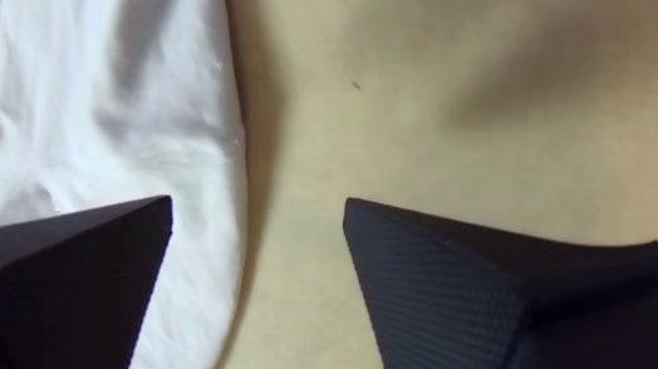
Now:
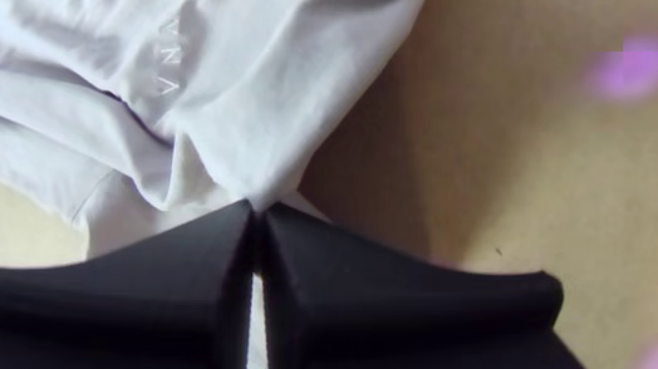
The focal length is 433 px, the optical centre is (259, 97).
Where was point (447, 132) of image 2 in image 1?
out of view
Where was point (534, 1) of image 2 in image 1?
out of view
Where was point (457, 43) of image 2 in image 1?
out of view
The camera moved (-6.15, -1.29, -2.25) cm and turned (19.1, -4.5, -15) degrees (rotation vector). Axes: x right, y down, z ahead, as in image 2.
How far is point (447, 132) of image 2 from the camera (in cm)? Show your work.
In image 1: out of view, so can't triangulate
Depth ~ 16.1 cm
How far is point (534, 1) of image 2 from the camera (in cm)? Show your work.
In image 1: out of view, so can't triangulate
Depth ~ 14.9 cm
